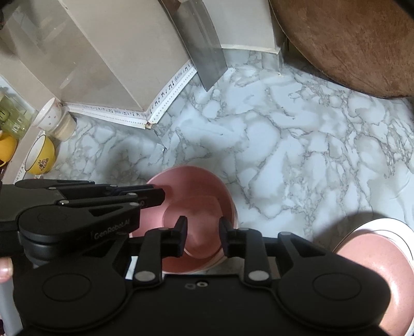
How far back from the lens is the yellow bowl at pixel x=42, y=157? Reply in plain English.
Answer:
Seen from the camera, the yellow bowl at pixel x=42, y=157 lies at a depth of 406 millimeters.
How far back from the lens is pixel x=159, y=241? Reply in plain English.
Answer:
Seen from the camera, pixel x=159, y=241 lies at a depth of 84 millimeters.
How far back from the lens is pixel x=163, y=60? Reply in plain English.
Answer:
Seen from the camera, pixel x=163, y=60 lies at a depth of 281 millimeters.
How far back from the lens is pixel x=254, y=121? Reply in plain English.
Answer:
Seen from the camera, pixel x=254, y=121 lies at a depth of 313 millimeters.
